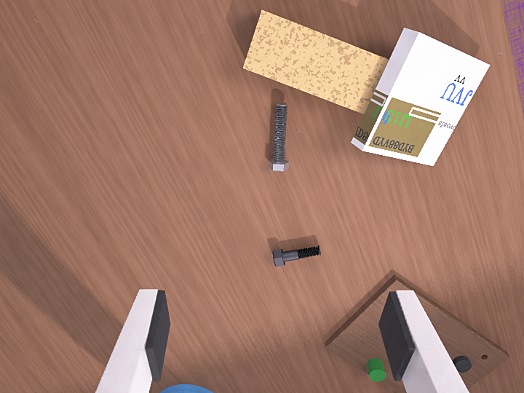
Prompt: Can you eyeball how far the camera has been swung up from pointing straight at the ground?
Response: 23°

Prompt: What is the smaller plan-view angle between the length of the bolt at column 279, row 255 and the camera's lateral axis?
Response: 14°

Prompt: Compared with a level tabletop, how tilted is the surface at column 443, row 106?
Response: 30°

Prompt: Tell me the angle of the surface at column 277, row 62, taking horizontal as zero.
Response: 0°

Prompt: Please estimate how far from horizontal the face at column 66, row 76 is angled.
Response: 0°

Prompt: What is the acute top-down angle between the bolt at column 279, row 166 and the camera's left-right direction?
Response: 88°

